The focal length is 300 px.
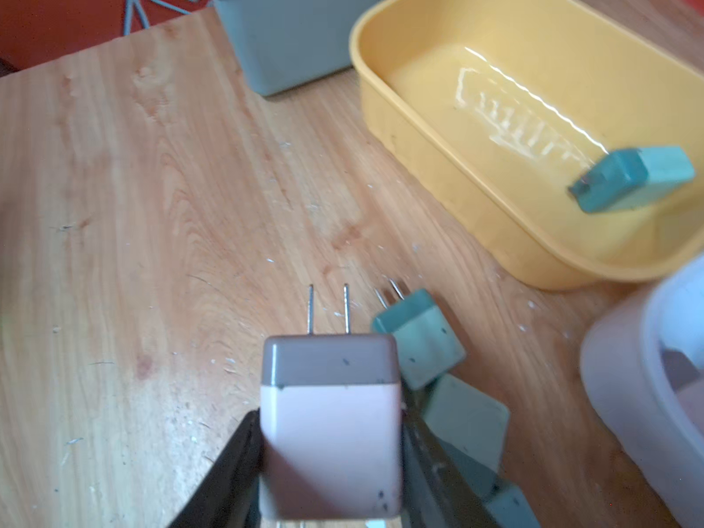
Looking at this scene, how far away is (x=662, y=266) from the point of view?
0.514 feet

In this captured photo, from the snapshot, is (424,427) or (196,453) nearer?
(424,427)

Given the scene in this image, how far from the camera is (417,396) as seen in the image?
0.590ft

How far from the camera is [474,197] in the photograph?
190mm

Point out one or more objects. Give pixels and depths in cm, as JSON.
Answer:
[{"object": "pink plug", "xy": [329, 429], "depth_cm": 8.0}]

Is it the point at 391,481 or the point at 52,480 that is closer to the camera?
the point at 391,481

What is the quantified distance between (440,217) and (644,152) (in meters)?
0.130

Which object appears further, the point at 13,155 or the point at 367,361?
the point at 13,155

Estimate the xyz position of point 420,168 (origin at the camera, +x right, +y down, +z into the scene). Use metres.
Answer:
(0.051, -0.067, 0.226)

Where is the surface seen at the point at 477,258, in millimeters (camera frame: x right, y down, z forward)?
(92, -4, 229)

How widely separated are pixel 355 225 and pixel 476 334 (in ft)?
0.373

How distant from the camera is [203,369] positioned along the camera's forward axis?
0.653 feet

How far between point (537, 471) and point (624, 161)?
0.190 m

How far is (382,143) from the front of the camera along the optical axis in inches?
10.01

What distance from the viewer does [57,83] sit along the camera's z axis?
0.292 m

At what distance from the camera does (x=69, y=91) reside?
0.288 m

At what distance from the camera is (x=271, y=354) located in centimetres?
8.4

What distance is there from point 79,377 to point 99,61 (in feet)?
1.037
